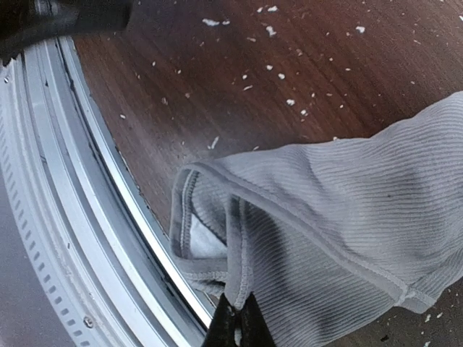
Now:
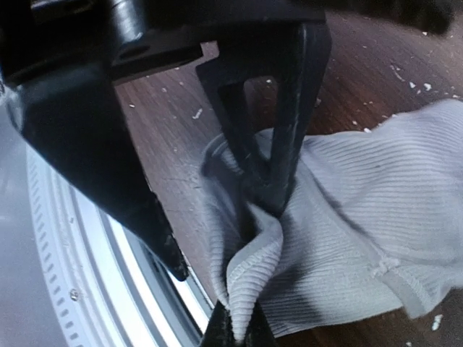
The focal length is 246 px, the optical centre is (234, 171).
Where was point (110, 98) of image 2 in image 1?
moved
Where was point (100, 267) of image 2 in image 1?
[112, 297]
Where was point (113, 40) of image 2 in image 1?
moved
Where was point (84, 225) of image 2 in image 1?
[84, 252]
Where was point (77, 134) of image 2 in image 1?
moved
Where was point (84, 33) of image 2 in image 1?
moved
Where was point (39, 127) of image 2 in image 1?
moved
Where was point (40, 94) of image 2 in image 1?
moved
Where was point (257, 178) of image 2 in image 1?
moved
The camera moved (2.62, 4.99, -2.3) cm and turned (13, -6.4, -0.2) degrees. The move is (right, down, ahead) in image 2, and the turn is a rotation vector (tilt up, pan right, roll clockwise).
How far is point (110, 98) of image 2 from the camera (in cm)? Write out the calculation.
Match in image 1: it moved, so can't triangulate
Depth by eye ≈ 3.9 cm
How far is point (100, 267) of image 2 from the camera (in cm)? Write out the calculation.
Match in image 1: (112, 297)
Lens distortion: too large to triangulate
Depth by eye ≈ 15.1 cm
